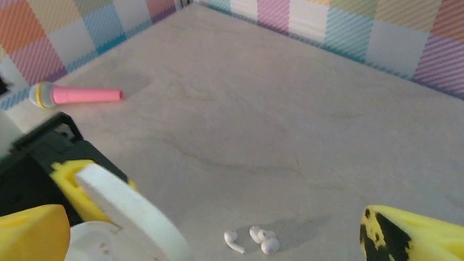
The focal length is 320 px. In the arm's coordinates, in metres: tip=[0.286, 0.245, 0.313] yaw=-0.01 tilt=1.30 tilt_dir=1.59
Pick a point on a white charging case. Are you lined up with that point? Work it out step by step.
White charging case: pixel (129, 257)
Spot straight below the gripper: below the image
Gap right in the image ≈ -0.039 m
Gap up in the image ≈ 0.008 m
Image right, in the arm's axes = (cos(yaw), sin(yaw)) = (cos(-0.01), sin(-0.01)) = (1.000, -0.010)
Image up, in the arm's axes = (-sin(yaw), cos(yaw)) = (0.010, 1.000)
Move = gap right × image right + gap up × image up = -0.039 × (1.000, -0.010) + 0.008 × (0.010, 1.000) = (-0.039, 0.008) m
Target = tip + move = (0.286, 0.245) + (-0.039, 0.008) = (0.247, 0.253) m
Length of the move = √((-0.039)² + 0.008²) = 0.040 m
Lined up (within 0.02 m)? 0.040 ≥ 0.02, so no
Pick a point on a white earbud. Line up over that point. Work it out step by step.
White earbud: pixel (230, 235)
Spot straight below the gripper: below the image
Gap right in the image ≈ -0.014 m
Gap up in the image ≈ 0.134 m
Image right, in the arm's axes = (cos(yaw), sin(yaw)) = (cos(-0.01), sin(-0.01)) = (1.000, -0.010)
Image up, in the arm's axes = (-sin(yaw), cos(yaw)) = (0.010, 1.000)
Move = gap right × image right + gap up × image up = -0.014 × (1.000, -0.010) + 0.134 × (0.010, 1.000) = (-0.013, 0.134) m
Target = tip + move = (0.286, 0.245) + (-0.013, 0.134) = (0.273, 0.379) m
Length of the move = √((-0.013)² + 0.134²) = 0.135 m
Lined up before the move (within 0.02 m)? 0.135 ≥ 0.02, so no
